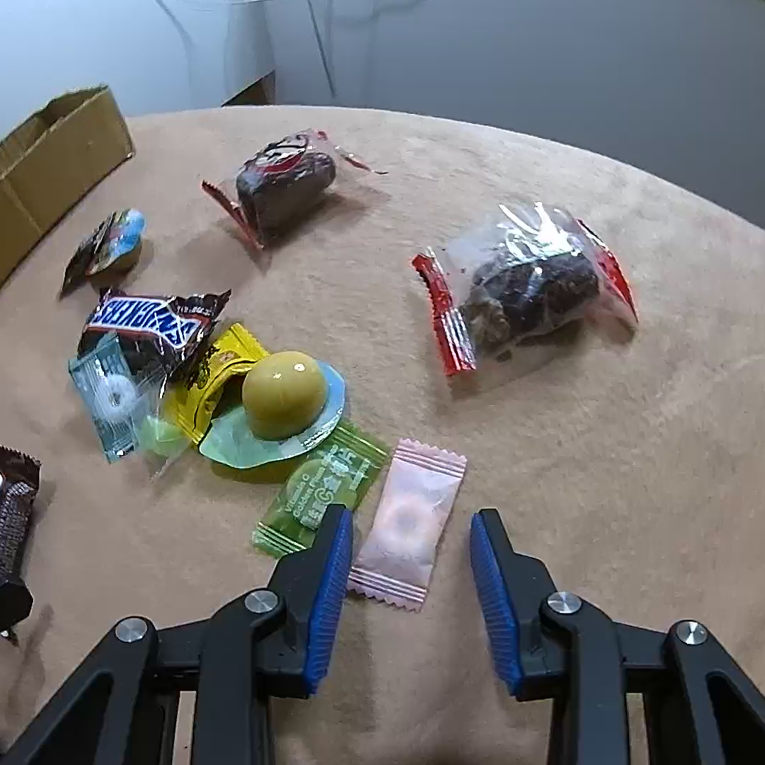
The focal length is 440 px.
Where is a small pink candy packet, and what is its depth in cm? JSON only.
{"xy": [393, 567], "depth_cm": 12.1}
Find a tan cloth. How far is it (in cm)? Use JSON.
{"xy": [734, 468], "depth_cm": 12.8}
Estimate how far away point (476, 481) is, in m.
0.13
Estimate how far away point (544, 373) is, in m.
0.15
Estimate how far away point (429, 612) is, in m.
0.12
